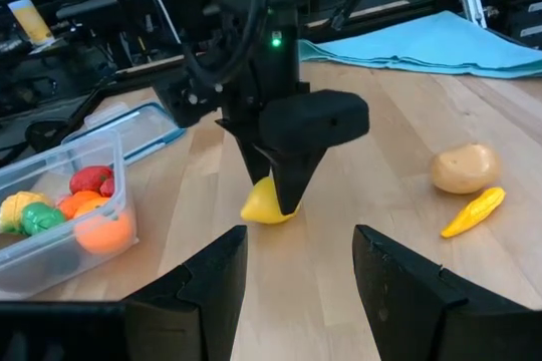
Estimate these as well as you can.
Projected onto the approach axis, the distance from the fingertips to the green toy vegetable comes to 18 cm.
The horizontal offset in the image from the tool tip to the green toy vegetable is 23 cm to the left.
